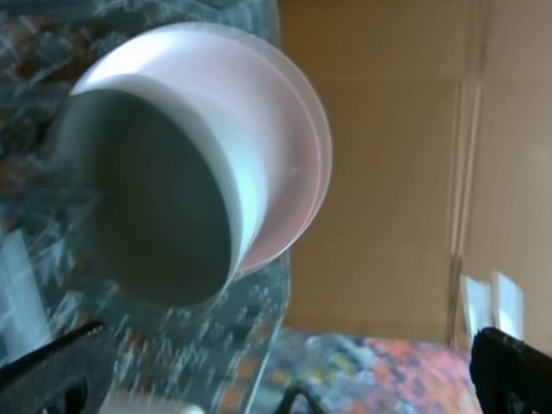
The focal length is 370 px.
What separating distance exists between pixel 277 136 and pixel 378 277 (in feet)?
2.080

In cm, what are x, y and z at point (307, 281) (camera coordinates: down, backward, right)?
(17.6, -88.4, 7.6)

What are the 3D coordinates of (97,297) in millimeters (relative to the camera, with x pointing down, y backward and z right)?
(73, -309, -145)

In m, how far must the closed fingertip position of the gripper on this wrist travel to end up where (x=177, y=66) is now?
0.233

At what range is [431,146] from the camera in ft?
2.497

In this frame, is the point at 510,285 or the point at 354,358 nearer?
the point at 510,285

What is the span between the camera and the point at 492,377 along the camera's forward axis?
8.3cm

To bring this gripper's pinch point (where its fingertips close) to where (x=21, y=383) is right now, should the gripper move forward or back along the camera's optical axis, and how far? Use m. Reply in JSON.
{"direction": "back", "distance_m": 0.030}

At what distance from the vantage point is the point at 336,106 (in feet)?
2.595

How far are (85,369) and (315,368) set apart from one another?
92.3 centimetres

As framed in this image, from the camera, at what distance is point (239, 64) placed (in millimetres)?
273

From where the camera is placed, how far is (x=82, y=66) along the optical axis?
27.0 centimetres

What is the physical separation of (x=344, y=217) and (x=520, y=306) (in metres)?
0.433

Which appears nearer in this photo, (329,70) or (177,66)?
(177,66)

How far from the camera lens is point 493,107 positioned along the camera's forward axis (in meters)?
0.719

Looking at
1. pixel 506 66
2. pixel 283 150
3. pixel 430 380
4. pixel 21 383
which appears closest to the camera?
pixel 21 383

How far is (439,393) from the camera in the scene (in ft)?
2.861

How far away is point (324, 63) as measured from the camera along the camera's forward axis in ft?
2.554

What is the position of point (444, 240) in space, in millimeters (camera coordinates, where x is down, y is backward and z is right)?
(74, -797, 369)

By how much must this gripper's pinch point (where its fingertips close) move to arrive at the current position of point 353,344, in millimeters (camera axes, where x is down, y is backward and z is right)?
(297, -794, 184)

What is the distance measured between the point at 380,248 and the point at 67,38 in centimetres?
71.6

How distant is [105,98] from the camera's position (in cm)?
22.0

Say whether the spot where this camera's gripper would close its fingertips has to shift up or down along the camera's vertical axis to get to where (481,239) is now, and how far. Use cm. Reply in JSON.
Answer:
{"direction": "down", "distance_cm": 3.7}

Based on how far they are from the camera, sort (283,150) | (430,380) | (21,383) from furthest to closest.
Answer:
1. (430,380)
2. (283,150)
3. (21,383)

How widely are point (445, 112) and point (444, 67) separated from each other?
8.7 cm

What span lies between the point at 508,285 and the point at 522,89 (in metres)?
0.413
